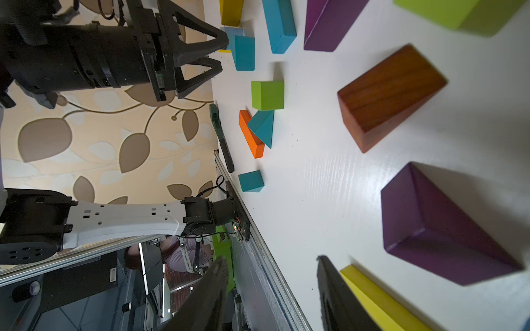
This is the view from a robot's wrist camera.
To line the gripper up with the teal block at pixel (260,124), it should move 1.3cm left and 2.0cm up.
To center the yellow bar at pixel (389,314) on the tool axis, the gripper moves 7.8cm right and 5.0cm down.
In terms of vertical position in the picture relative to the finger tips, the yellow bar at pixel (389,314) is further down.
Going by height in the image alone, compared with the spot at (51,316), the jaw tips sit higher.
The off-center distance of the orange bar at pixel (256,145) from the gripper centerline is 2.1cm left.
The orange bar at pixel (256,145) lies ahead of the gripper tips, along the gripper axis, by 20.1cm.
